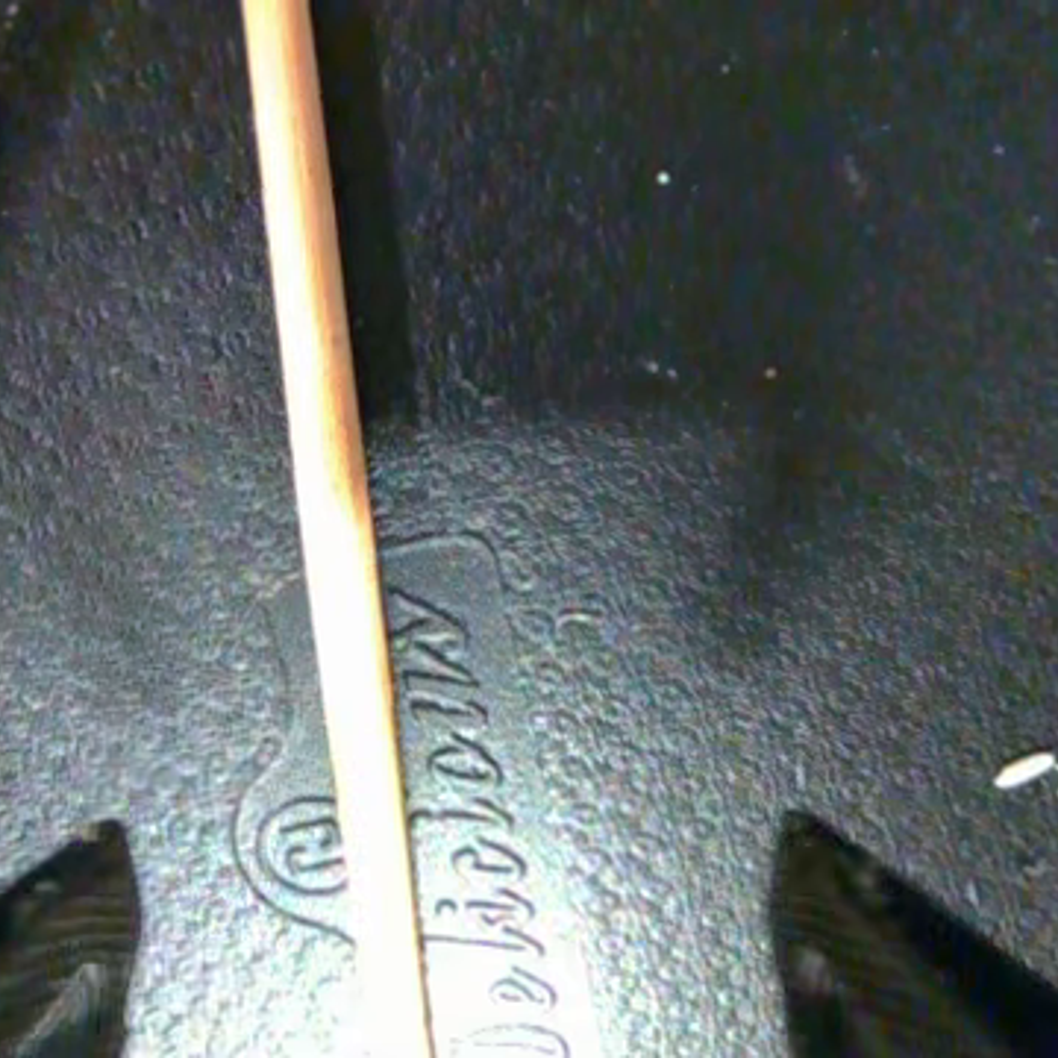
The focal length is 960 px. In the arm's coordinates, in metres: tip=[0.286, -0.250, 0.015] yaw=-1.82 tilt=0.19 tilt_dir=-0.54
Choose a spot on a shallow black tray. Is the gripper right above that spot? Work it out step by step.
Shallow black tray: at (874, 298)
Spot straight below the gripper: (443, 760)
Error right in the picture ≈ 0.046 m
Error up in the picture ≈ 0.056 m
Picture right, in the arm's axes = (cos(yaw), sin(yaw)) = (cos(-1.82), sin(-1.82)) = (-0.247, -0.969)
Picture up, in the arm's axes = (-sin(yaw), cos(yaw)) = (0.969, -0.247)
Move = error right · picture right + error up · picture up = 0.046 · (-0.247, -0.969) + 0.056 · (0.969, -0.247) = (0.043, -0.058) m
New position = tip + move = (0.286, -0.250) + (0.043, -0.058) = (0.329, -0.308) m
Length of the move = √(0.043² + (-0.058)²) = 0.072 m
Lined up (within 0.02 m)? 0.072 ≥ 0.02, so no
